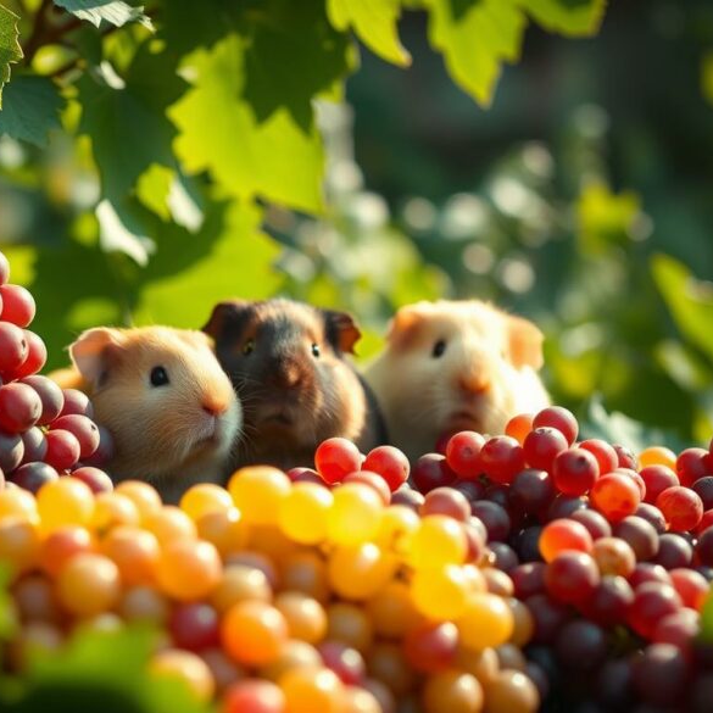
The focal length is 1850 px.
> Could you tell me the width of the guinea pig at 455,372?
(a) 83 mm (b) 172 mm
a
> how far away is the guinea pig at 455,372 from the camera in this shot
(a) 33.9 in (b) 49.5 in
a
